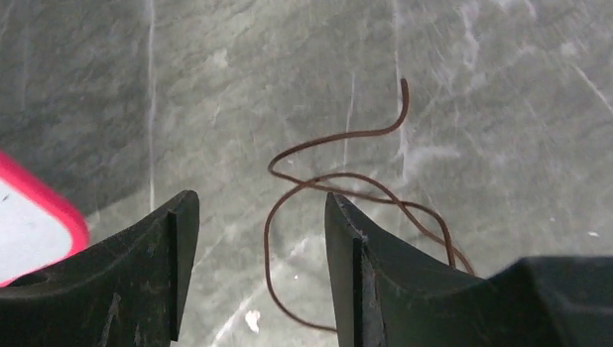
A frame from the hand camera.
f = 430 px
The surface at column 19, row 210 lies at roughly 5.9 inches from the camera.
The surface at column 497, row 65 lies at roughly 6.7 inches from the camera.
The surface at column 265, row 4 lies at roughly 7.3 inches from the camera.
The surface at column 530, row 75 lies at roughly 6.6 inches from the camera.
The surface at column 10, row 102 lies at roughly 8.5 inches from the camera.
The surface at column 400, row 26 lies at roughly 6.9 inches from the camera.
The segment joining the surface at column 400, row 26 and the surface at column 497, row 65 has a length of 1.6 inches.
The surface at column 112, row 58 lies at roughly 8.0 inches from the camera.
